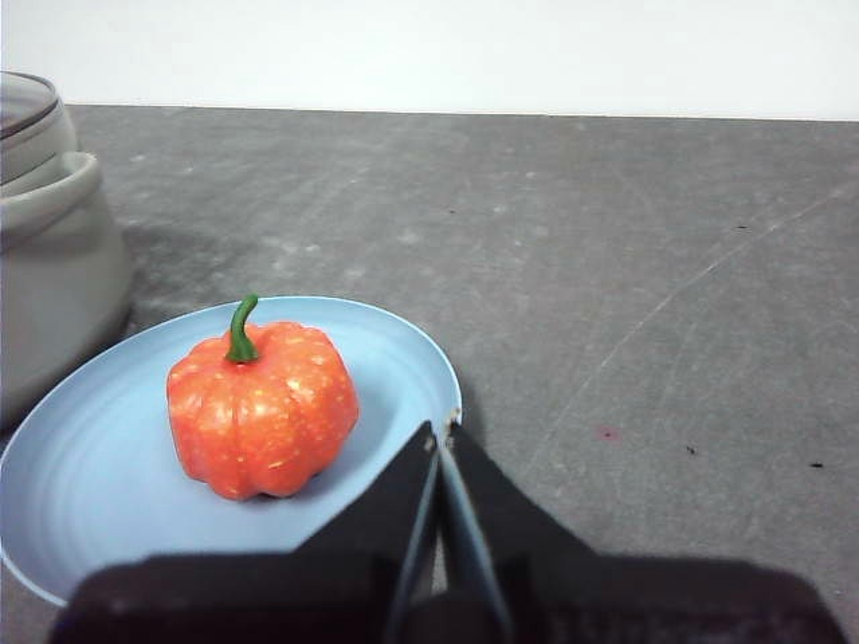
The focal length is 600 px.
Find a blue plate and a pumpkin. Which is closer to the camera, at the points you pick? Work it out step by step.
Blue plate: pixel (389, 362), depth ≈ 33.0 cm
Pumpkin: pixel (262, 408), depth ≈ 23.8 cm
Compare the depths: 23.8 < 33.0
Answer: pumpkin
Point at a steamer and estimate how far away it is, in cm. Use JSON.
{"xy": [53, 256], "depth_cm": 28.2}
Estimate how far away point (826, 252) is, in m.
0.42
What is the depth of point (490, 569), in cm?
7.6
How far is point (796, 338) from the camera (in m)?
0.34
